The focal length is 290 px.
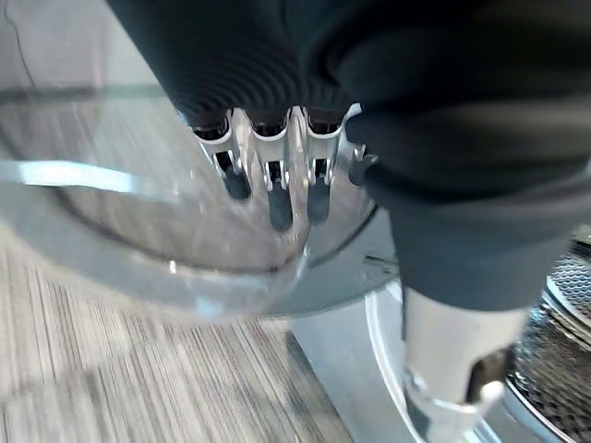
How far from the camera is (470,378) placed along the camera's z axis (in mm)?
74

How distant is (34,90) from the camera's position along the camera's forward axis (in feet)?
0.732

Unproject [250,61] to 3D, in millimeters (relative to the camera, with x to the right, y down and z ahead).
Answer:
(-11, -38, 63)

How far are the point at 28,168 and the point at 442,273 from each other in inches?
11.92

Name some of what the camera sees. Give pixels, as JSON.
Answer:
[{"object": "door glass", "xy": [184, 231]}]

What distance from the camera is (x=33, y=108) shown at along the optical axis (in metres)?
0.226

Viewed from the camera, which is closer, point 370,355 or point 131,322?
point 370,355

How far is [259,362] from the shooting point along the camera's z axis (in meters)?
0.508

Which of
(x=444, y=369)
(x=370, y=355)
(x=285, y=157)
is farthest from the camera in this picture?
(x=370, y=355)

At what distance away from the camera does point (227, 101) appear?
78 mm

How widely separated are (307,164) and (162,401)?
0.444 meters

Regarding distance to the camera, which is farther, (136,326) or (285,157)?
(136,326)

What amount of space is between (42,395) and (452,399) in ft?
1.765

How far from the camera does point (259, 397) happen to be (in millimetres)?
475

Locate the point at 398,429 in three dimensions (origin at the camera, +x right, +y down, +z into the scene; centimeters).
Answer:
(10.9, 21.7, 32.9)

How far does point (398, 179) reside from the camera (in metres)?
0.062

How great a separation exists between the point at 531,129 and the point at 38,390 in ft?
1.906

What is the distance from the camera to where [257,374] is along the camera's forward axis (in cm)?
49.5
